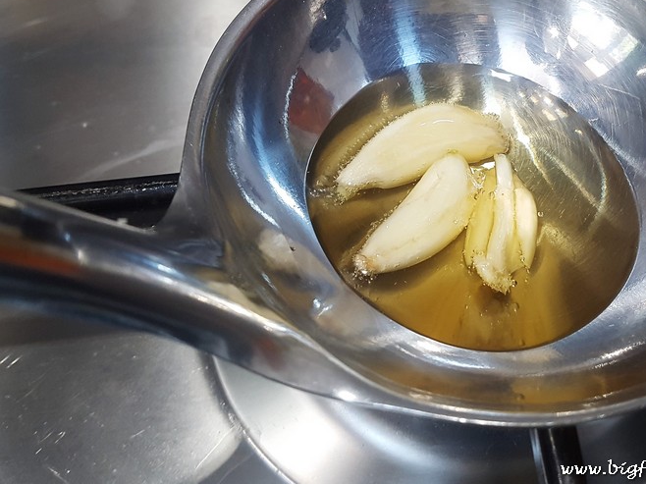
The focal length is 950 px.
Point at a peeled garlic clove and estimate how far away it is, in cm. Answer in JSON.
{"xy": [420, 146], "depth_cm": 15.6}
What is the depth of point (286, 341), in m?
0.116
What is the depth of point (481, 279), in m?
0.146
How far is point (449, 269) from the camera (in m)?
0.148
